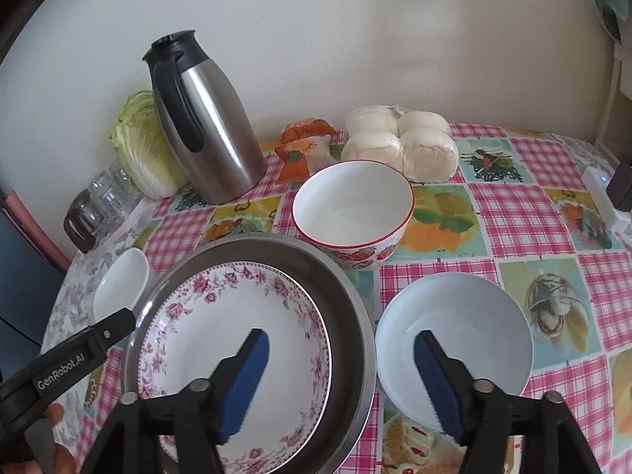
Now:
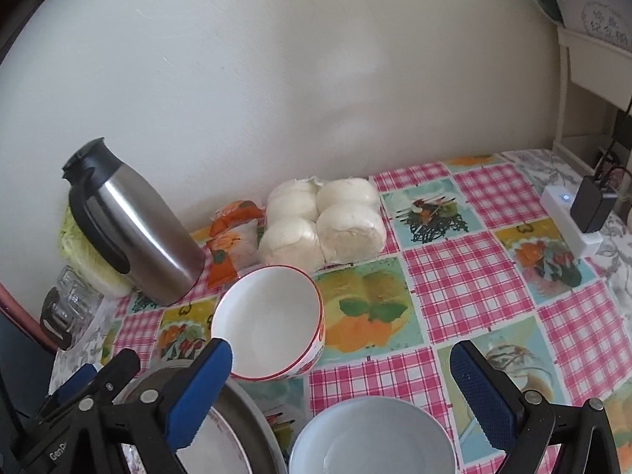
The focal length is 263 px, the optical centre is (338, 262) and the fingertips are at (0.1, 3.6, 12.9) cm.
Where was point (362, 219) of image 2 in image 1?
[444, 141]
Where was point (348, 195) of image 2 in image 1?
[430, 122]
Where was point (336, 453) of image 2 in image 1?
[423, 326]
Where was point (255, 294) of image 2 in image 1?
[339, 185]
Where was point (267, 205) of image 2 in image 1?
[347, 122]
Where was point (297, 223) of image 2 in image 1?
[384, 134]
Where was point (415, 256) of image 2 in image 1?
[479, 189]
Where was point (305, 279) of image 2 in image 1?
[397, 174]
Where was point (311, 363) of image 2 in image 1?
[390, 250]
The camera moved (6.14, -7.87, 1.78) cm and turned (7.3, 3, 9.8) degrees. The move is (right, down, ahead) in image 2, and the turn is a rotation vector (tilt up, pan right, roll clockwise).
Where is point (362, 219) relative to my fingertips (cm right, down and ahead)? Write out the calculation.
Match in image 1: (444, 141)
Lens distortion: too large to triangulate
Depth ≈ 27.0 cm
Right of the camera = (x - centre x) × depth / focal length = (362 - 338) × 27.0 / 263 = 2.5 cm
Down from the camera = (y - centre y) × depth / focal length = (219 - 262) × 27.0 / 263 = -4.4 cm
From the fingertips = (right, down, depth) - fingertips = (2.5, -4.4, 27.0) - (0.1, 3.6, 12.9) = (2.4, -8.0, 14.1) cm
Would the fingertips close on that exact spot? no
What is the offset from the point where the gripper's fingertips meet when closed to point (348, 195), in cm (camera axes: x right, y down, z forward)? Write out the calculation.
Match in image 1: (430, 122)
Lens distortion: too large to triangulate
Depth ≈ 29.5 cm
Right of the camera ≈ 1.1 cm
Down from the camera ≈ -7.7 cm
From the fingertips = (right, down, depth) - fingertips = (1.1, -7.7, 29.5) - (0.1, 3.6, 12.9) = (1.0, -11.3, 16.6) cm
Would the fingertips close on that exact spot? no
